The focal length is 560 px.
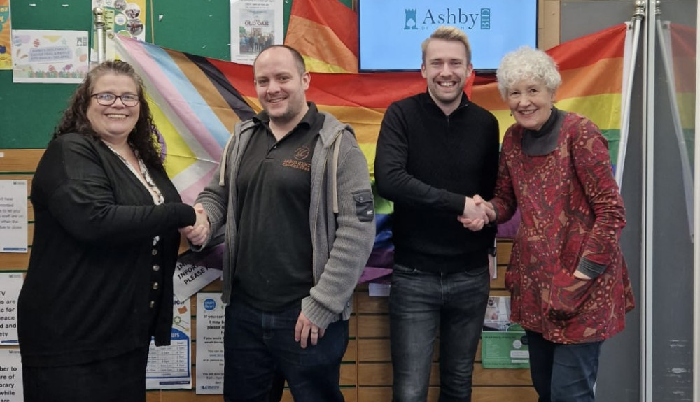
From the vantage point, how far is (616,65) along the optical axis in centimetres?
266

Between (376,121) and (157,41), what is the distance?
1.15 meters

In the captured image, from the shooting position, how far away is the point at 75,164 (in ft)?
5.35

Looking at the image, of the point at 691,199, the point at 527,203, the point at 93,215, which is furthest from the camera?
the point at 691,199

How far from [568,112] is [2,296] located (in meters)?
2.72

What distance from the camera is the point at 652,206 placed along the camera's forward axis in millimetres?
2715

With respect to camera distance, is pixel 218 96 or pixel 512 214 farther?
pixel 218 96

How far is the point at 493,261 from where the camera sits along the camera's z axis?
2805mm

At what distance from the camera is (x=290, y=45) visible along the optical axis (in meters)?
2.69

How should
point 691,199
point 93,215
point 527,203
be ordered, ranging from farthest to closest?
point 691,199
point 527,203
point 93,215

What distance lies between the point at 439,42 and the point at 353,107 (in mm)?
651

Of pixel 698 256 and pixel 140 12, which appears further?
pixel 140 12

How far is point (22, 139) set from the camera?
2713 mm

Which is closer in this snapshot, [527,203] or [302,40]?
[527,203]

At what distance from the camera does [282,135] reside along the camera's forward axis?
6.51 feet

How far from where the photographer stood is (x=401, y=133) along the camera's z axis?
2.13 m

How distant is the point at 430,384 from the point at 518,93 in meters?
1.59

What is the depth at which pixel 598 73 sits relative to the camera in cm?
265

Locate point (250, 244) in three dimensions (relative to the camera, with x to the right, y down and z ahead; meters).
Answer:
(-0.34, 0.15, 1.91)

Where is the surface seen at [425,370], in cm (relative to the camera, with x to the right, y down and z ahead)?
(30, 68, 222)

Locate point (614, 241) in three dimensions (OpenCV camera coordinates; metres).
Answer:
(0.84, 0.13, 1.78)

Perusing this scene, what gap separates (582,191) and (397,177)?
0.63 meters

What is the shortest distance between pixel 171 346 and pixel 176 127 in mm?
1102
